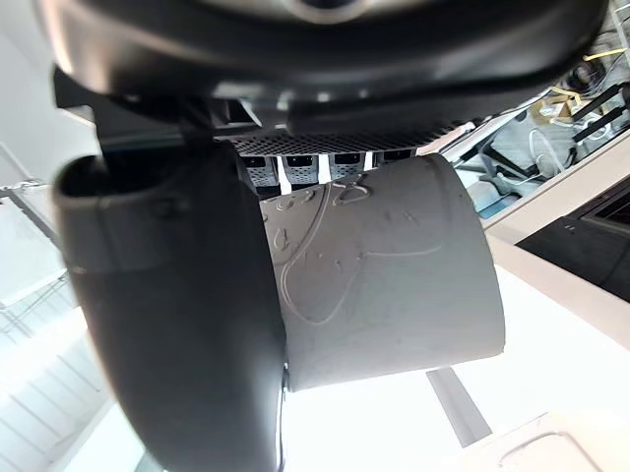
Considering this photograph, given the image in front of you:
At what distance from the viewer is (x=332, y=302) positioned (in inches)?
3.10

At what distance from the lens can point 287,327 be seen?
7.9 centimetres

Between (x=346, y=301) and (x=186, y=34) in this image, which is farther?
(x=346, y=301)

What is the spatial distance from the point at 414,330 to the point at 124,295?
65 mm

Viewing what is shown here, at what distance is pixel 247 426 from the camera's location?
0.199 feet

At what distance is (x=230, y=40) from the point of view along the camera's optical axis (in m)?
0.04

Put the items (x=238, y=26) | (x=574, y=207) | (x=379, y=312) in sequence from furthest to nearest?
(x=574, y=207)
(x=379, y=312)
(x=238, y=26)

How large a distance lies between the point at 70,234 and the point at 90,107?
21 mm

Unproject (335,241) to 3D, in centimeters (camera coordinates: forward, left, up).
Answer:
(8.3, -0.4, -0.1)

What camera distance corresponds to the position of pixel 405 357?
0.08m

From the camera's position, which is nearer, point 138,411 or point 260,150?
point 138,411

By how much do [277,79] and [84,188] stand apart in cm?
3.3

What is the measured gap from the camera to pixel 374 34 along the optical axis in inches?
1.66

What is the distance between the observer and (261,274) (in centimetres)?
6.5

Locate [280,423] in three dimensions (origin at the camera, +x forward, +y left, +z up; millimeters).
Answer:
(73, 10, -45)

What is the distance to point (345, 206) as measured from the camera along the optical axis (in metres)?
0.09

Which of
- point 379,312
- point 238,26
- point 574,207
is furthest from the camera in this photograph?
point 574,207

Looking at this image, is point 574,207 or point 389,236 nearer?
point 389,236

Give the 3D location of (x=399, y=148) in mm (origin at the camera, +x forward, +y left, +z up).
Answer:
(90, -24, 27)

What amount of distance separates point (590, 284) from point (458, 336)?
0.34 m

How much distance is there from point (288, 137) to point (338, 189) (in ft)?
0.07

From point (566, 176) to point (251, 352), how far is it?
0.71 m

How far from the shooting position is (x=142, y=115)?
4.8cm
